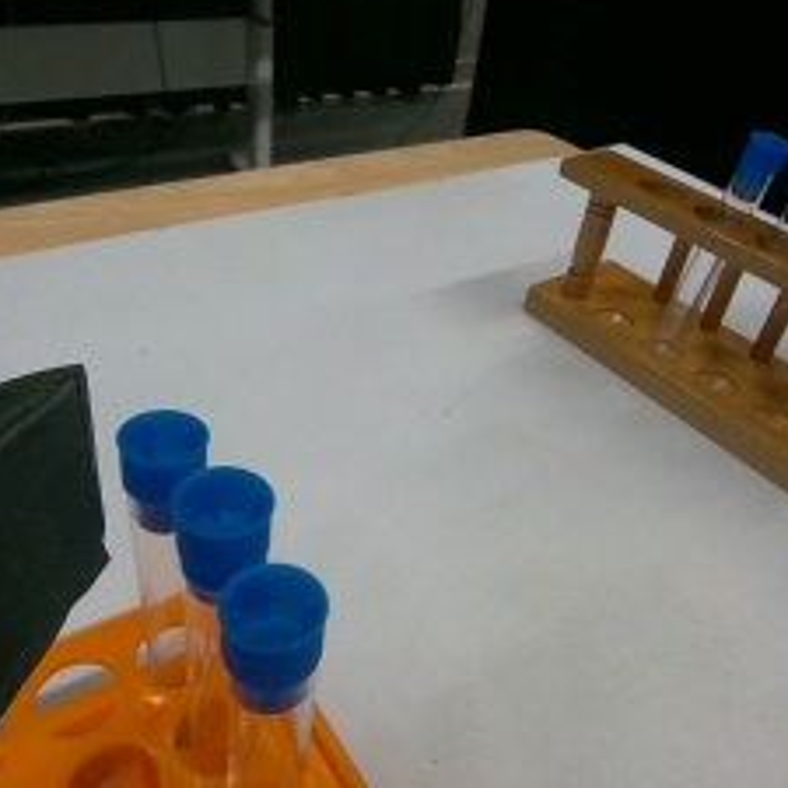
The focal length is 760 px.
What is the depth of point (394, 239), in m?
0.454
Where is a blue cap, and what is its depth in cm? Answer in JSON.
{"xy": [274, 600], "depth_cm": 11.6}
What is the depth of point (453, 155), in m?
0.628
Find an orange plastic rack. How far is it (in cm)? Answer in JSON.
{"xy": [82, 726], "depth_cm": 16.0}
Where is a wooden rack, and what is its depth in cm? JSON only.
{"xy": [768, 408], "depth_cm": 33.7}
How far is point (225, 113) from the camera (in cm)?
228.1
